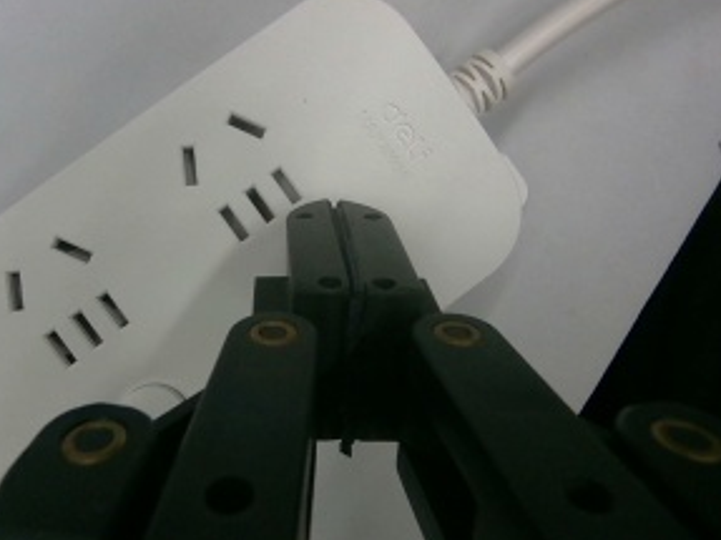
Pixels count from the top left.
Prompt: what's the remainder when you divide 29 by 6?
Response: The remainder is 5.

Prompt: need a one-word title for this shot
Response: Outlets

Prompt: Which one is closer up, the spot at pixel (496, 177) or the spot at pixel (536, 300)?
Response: The spot at pixel (496, 177).

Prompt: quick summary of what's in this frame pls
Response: A closed dark gripper is positioned over a white power strip lying on a pale surface, with its cord running off at the top.

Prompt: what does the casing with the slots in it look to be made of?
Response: Smooth white plastic

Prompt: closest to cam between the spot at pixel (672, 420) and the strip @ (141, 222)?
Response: The spot at pixel (672, 420).

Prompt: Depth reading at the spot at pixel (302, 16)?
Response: 4.3 in.

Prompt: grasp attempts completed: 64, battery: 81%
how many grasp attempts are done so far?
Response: 64 grasp attempts have been completed.

